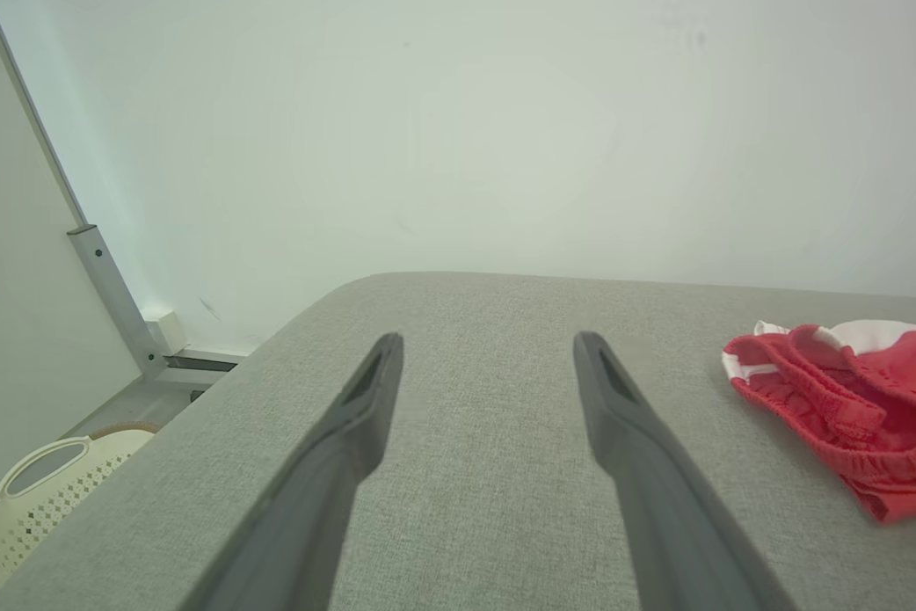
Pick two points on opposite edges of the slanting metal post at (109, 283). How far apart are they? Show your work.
Physical span ≈ 31.0 cm
Opposite edges: (80, 227), (157, 377)
Apparent span = sqrt((157 - 80)^2 + (377 - 227)^2) = 169 px
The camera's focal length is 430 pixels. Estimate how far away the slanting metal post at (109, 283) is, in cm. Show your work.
Distance from the camera = focal length * physical span / apparent span = 430 * 31.0 / 169 = 78.9 cm
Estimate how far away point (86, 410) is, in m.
0.74
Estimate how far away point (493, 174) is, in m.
0.62
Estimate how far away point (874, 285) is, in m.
0.57
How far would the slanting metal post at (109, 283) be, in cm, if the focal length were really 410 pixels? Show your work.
Distance from the camera = focal length * physical span / apparent span = 410 * 31.0 / 169 = 75.2 cm
